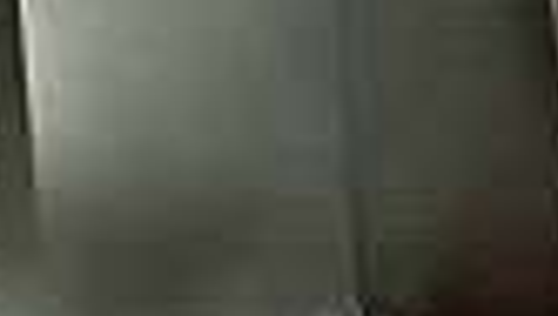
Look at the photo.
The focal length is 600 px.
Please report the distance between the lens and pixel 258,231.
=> 23.5cm
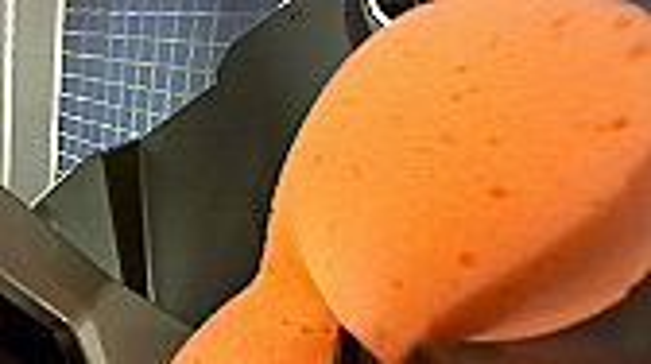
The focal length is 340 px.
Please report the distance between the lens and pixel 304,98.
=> 24.5cm
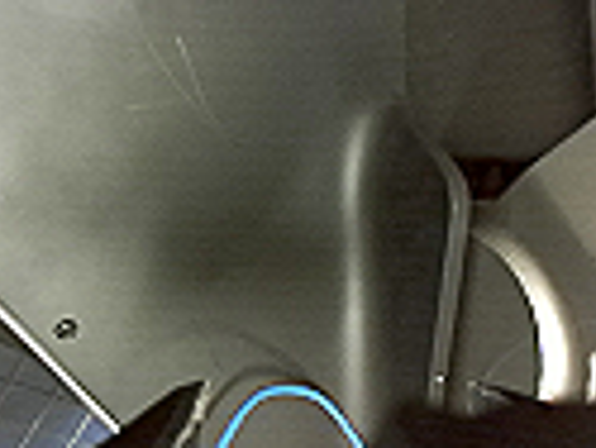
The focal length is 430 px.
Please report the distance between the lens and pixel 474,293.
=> 20.8cm
